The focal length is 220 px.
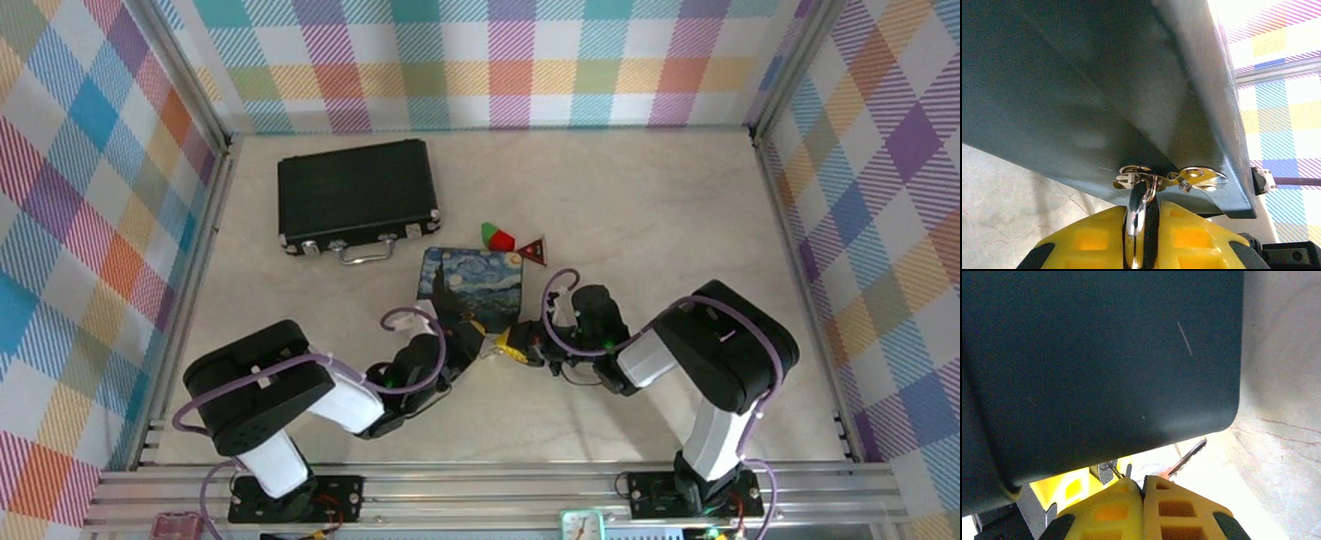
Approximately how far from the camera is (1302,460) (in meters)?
0.06

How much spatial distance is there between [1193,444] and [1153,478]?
0.04m

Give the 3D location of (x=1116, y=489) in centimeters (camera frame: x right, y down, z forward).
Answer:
(-0.8, 3.0, 7.8)

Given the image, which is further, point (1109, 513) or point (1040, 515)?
point (1040, 515)

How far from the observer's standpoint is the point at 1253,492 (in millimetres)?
83

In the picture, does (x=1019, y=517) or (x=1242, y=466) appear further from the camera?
(x=1019, y=517)

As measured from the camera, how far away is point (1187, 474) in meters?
0.14

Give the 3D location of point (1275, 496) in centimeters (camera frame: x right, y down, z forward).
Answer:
(4.6, 3.1, 7.4)

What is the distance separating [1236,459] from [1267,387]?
0.03m

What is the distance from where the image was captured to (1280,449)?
0.07 meters

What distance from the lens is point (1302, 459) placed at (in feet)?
0.20

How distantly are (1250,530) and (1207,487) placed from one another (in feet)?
0.09

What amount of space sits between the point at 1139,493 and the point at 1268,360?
0.190 feet

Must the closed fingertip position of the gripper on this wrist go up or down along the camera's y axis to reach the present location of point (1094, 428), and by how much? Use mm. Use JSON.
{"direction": "up", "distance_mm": 30}

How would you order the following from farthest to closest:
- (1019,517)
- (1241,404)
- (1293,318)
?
(1019,517), (1241,404), (1293,318)

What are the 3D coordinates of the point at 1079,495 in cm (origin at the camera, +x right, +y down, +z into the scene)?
(-3.3, 4.9, 12.1)

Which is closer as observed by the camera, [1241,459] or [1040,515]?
[1241,459]

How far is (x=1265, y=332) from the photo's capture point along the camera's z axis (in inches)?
2.40

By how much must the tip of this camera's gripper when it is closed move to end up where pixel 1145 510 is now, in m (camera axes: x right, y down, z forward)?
(0.000, -0.005, -0.029)

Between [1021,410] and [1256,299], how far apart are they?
6.7 centimetres

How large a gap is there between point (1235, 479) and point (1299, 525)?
1.02 inches

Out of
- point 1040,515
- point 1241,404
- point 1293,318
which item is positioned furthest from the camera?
point 1040,515

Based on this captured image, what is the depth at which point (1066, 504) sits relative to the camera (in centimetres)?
11.7

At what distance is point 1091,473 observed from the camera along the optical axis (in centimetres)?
12.4

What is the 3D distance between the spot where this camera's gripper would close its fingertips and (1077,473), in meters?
0.04

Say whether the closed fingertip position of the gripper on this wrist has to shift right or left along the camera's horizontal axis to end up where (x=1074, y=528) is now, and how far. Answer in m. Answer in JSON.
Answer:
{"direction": "left", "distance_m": 0.018}

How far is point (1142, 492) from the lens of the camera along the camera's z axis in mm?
76
